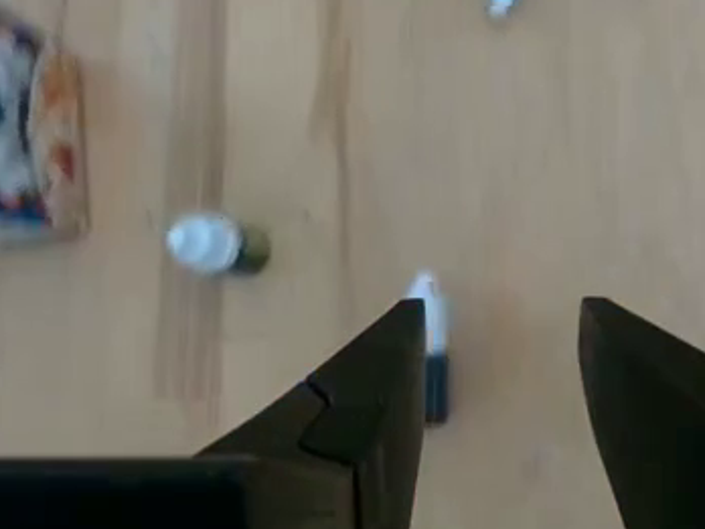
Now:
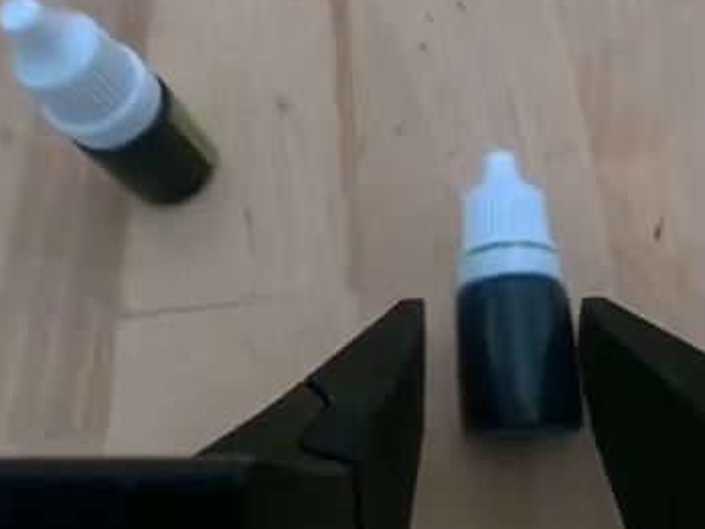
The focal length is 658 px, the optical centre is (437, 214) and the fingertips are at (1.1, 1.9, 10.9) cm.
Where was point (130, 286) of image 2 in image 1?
[226, 321]
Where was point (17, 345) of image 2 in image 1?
[171, 349]
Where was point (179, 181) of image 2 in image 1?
[250, 263]
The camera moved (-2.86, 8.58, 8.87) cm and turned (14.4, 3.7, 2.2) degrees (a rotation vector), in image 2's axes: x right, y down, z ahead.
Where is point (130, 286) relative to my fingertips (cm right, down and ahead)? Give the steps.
Same point in image 1: (226, 321)
Lens distortion: small
Without the rotation = (226, 321) rotated by (-14.4, -3.7, -2.2) degrees = (167, 517)
Disparity in y = 517 - 286 = 231 px
Pixels from centre = 517 - 214 = 303 px
Depth = (focal length * move down - pixels from centre * move ahead) / disparity = (658 * 8.58 - 303 * 8.87) / 231 = (5645.64 - 2687.61) / 231 = 2958.03 / 231 = 12.8 cm
Right of the camera = (x - centre x) * depth / focal length = (130 - 437) * 12.8 / 658 = -6.0 cm
Down from the camera = (y - centre y) * depth / focal length = (286 - 214) * 12.8 / 658 = 1.4 cm
Offset = (right, down, depth) - fingertips = (-6.0, 1.4, 12.8) - (1.1, 1.9, 10.9) = (-7.1, -0.5, 1.9) cm
Between the fingers? no
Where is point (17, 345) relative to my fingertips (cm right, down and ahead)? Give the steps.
Same point in image 1: (171, 349)
Lens distortion: small
Without the rotation = (171, 349) rotated by (-14.4, -3.7, -2.2) degrees = (102, 555)
Disparity in y = 555 - 345 = 210 px
Pixels from centre = 555 - 214 = 341 px
Depth = (focal length * move down - pixels from centre * move ahead) / disparity = (658 * 8.58 - 341 * 8.87) / 210 = (5645.64 - 3024.67) / 210 = 2620.97 / 210 = 12.5 cm
Right of the camera = (x - centre x) * depth / focal length = (17 - 437) * 12.5 / 658 = -8.0 cm
Down from the camera = (y - centre y) * depth / focal length = (345 - 214) * 12.5 / 658 = 2.5 cm
Offset = (right, down, depth) - fingertips = (-8.0, 2.5, 12.5) - (1.1, 1.9, 10.9) = (-9.1, 0.6, 1.6) cm
Between the fingers? no
